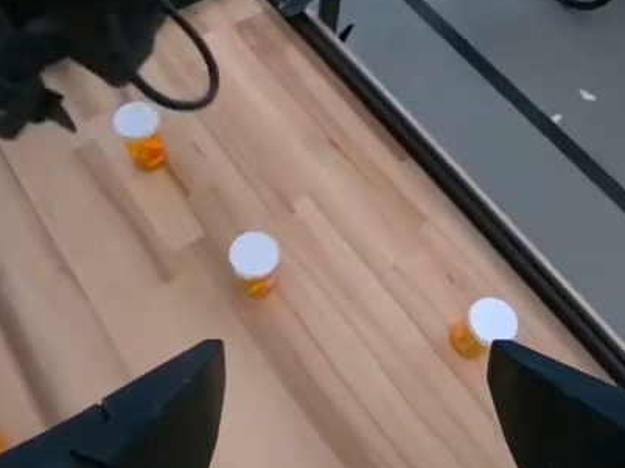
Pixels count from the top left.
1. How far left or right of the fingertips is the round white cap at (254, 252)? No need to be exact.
left 68 mm
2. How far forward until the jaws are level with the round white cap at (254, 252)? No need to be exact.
345 mm
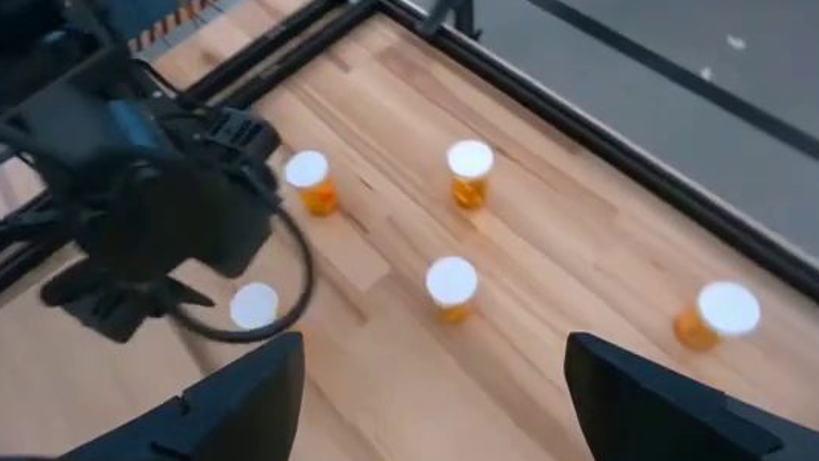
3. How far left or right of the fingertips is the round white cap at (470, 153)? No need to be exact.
right 64 mm
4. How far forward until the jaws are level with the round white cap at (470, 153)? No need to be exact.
410 mm
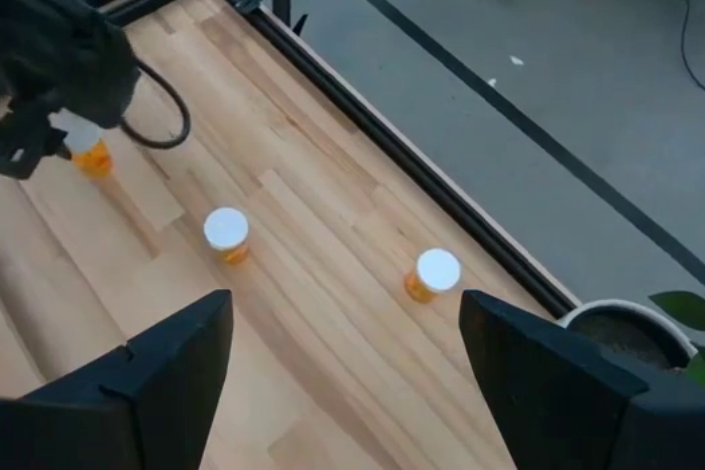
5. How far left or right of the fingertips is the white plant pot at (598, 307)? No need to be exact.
right 237 mm
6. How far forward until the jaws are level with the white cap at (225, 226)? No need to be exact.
332 mm
